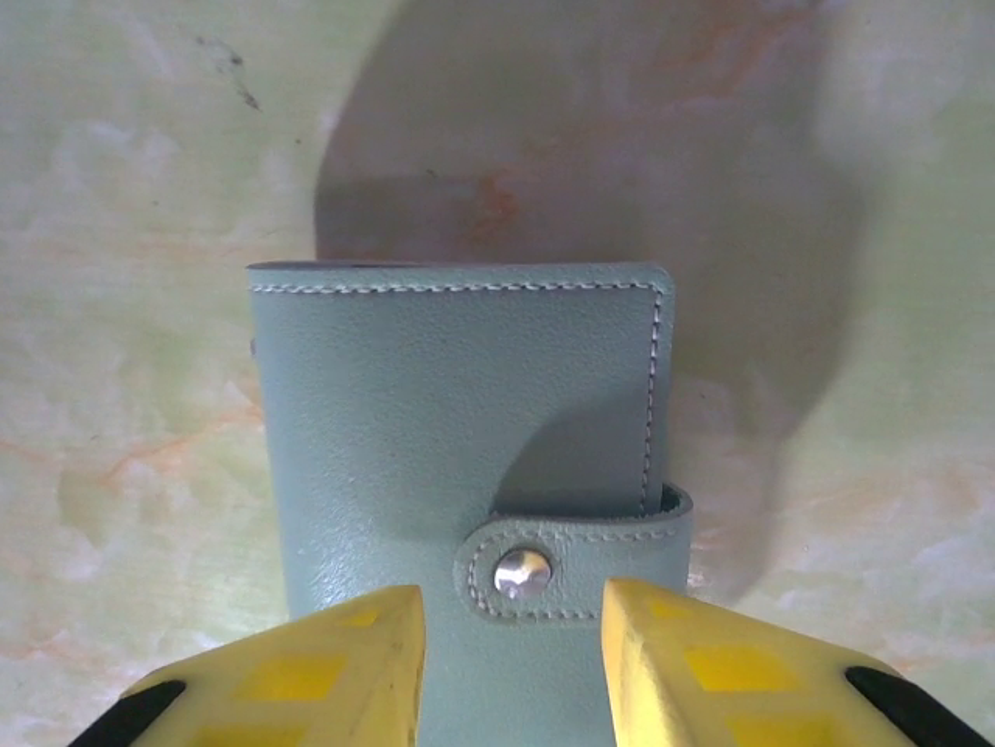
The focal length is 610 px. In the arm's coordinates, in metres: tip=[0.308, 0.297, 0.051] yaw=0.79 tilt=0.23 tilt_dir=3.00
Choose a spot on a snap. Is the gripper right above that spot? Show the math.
Snap: pixel (521, 571)
Going straight down, the gripper lands at: (522, 567)
Gap right in the image ≈ 0.000 m
Gap up in the image ≈ -0.001 m
Image right, in the arm's axes = (cos(yaw), sin(yaw)) = (cos(0.79), sin(0.79)) = (0.704, 0.710)
Image up, in the arm's axes = (-sin(yaw), cos(yaw)) = (-0.710, 0.704)
Move = gap right × image right + gap up × image up = 0.000 × (0.704, 0.710) + (-0.001) × (-0.710, 0.704) = (0.001, -0.001) m
New position = tip + move = (0.308, 0.297) + (0.001, -0.001) = (0.309, 0.296) m
Distance to move = √(0.001² + (-0.001)²) = 0.001 m
Lined up (within 0.02 m)? 0.001 < 0.02, so yes
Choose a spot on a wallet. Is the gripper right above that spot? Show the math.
Wallet: pixel (451, 420)
Going straight down, the gripper lands at: (522, 567)
Gap right in the image ≈ -0.012 m
Gap up in the image ≈ 0.026 m
Image right, in the arm's axes = (cos(yaw), sin(yaw)) = (cos(0.79), sin(0.79)) = (0.704, 0.710)
Image up, in the arm's axes = (-sin(yaw), cos(yaw)) = (-0.710, 0.704)
Move = gap right × image right + gap up × image up = -0.012 × (0.704, 0.710) + 0.026 × (-0.710, 0.704) = (-0.027, 0.010) m
New position = tip + move = (0.308, 0.297) + (-0.027, 0.010) = (0.281, 0.307) m
Distance to move = √((-0.027)² + 0.010²) = 0.029 m
Lined up (within 0.02 m)? 0.029 ≥ 0.02, so no
